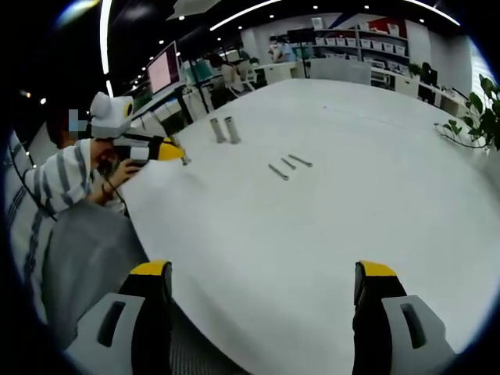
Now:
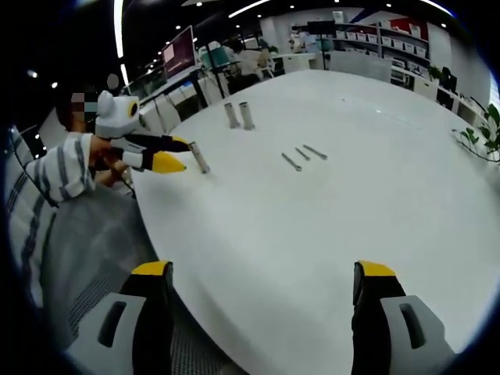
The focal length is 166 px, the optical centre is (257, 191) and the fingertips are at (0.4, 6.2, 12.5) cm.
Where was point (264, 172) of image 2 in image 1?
[252, 183]
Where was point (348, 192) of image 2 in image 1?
[335, 196]
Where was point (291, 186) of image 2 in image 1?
[279, 195]
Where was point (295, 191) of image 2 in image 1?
[284, 200]
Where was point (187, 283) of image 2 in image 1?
[186, 291]
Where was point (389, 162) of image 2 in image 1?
[374, 164]
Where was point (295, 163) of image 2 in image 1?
[282, 173]
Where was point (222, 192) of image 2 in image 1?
[212, 204]
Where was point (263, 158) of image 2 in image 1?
[251, 170]
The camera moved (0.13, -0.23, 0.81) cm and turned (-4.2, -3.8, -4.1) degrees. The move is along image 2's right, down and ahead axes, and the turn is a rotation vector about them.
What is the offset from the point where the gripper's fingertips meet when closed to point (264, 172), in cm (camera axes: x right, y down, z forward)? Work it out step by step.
In image 1: (252, 183)
Lens distortion: small
With the camera's turn undone = (252, 183) rotated by (4.2, 3.8, 4.1) degrees = (264, 171)
Disparity in y = 171 − 172 = -1 px, too small to triangulate
Depth by eye ≈ 25.8 cm
Right of the camera = (x − centre x) × depth / focal length = (264 − 257) × 25.8 / 166 = 1.1 cm
Down from the camera = (y − centre y) × depth / focal length = (172 − 191) × 25.8 / 166 = -3.0 cm
Offset = (right, down, depth) − fingertips = (1.1, -3.0, 25.8) − (0.4, 6.2, 12.5) = (0.7, -9.2, 13.3) cm
Between the fingers? no
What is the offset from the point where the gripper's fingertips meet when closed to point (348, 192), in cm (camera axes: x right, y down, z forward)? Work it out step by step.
In image 1: (335, 196)
Lens distortion: too large to triangulate
Depth by eye ≈ 19.7 cm
Right of the camera ≈ 12.0 cm
Down from the camera ≈ 0.2 cm
Offset = (right, down, depth) − fingertips = (12.0, 0.2, 19.7) − (0.4, 6.2, 12.5) = (11.6, -6.0, 7.2) cm
Between the fingers? no
